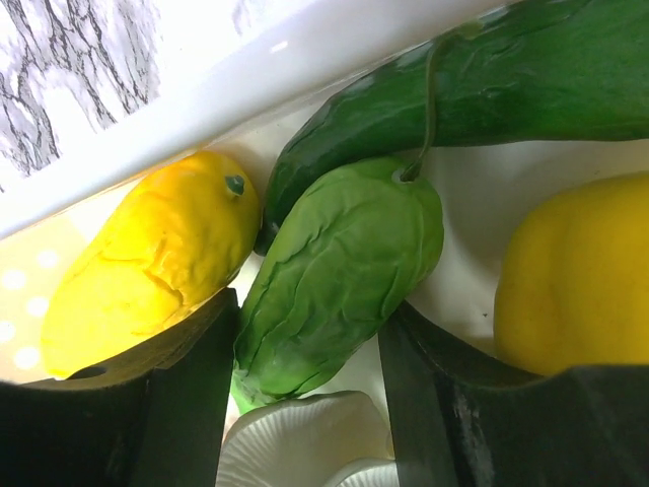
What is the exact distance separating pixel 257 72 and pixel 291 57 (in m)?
0.01

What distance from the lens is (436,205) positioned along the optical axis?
101 millimetres

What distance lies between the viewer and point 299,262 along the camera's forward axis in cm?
10.4

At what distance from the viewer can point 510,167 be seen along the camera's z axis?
4.16 inches

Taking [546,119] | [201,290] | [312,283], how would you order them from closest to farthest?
1. [546,119]
2. [312,283]
3. [201,290]

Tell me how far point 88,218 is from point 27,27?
0.08 metres

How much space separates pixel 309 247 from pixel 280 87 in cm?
5.1

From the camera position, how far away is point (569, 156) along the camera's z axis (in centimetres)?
9.9

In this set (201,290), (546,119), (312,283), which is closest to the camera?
(546,119)

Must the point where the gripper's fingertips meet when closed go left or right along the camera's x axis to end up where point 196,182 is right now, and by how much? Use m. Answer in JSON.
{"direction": "left", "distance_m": 0.031}

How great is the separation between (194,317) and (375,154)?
0.223ft

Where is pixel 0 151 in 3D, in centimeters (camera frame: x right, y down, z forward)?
(-15.5, -4.4, 18.6)

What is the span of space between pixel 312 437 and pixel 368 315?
51 millimetres

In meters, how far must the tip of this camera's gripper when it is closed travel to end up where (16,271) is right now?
0.12

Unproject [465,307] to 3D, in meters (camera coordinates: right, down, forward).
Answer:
(0.047, 0.021, 0.134)

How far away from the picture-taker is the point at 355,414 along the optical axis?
13.9cm

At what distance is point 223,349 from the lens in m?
0.12

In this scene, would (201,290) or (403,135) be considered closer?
(403,135)

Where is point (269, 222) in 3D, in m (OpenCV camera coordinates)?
(-0.018, -0.007, 0.125)

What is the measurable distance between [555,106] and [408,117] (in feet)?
0.09

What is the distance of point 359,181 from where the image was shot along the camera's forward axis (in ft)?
0.32

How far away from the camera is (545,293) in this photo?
0.09m

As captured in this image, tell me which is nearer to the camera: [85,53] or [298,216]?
[298,216]

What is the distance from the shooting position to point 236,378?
128mm

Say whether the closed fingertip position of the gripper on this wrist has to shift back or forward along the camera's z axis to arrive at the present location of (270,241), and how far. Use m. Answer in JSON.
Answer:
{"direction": "back", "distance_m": 0.019}

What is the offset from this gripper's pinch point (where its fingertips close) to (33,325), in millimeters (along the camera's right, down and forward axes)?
(-117, 14, 16)

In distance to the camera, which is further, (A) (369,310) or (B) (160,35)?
(B) (160,35)
